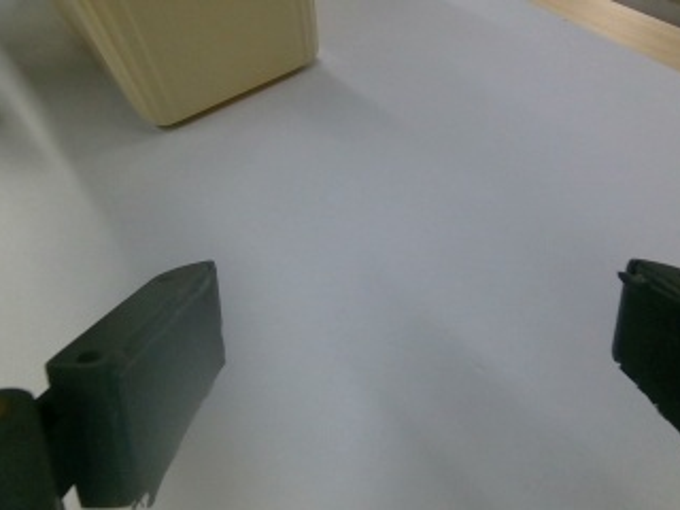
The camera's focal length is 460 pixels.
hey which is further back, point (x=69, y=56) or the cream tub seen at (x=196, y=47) point (x=69, y=56)
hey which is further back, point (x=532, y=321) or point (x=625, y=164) point (x=625, y=164)
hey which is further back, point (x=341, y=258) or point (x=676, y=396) point (x=341, y=258)
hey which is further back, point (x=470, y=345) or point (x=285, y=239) point (x=285, y=239)
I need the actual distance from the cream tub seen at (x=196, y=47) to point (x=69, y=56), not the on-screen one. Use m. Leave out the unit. 0.166
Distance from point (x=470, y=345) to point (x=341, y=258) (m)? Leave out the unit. 0.078
